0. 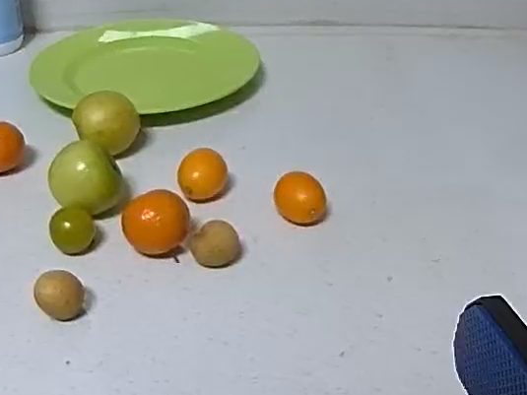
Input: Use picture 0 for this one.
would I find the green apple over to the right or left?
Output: left
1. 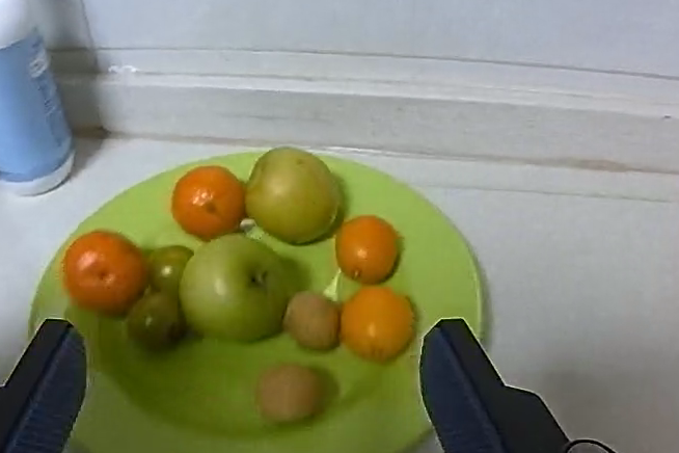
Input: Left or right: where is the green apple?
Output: left
